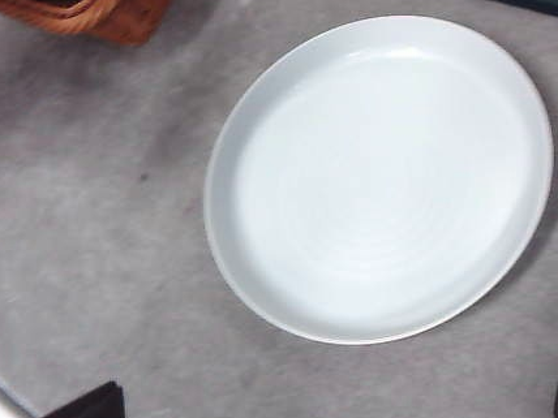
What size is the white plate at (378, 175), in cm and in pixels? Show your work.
True span ~ 18.8 cm
Edge pixels: (250, 307), (505, 52)
Span in the image = sqrt((505 - 250)**2 + (307 - 52)**2) = 361 px
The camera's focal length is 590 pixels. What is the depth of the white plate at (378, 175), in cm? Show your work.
Depth = focal length * true span / span in the image = 590 * 18.8 / 361 = 30.7 cm
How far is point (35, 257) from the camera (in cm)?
38.6
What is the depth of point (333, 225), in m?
0.323
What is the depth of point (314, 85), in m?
0.352
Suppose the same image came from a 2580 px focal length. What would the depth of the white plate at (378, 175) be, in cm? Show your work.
Depth = focal length * true span / span in the image = 2580 * 18.8 / 361 = 134.4 cm
